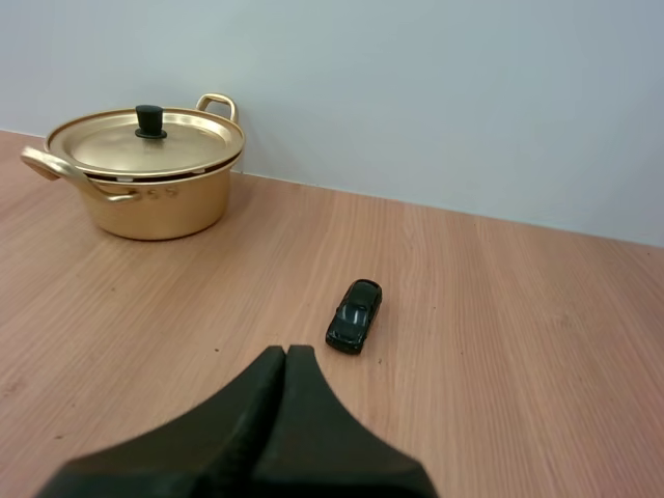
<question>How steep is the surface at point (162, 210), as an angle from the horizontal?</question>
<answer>77°</answer>
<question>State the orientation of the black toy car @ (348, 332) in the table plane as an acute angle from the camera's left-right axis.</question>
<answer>68°</answer>
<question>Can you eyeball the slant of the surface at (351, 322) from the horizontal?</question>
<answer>13°</answer>
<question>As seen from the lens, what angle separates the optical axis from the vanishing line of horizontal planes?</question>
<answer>35°</answer>
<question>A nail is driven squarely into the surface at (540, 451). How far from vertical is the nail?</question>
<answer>0°</answer>
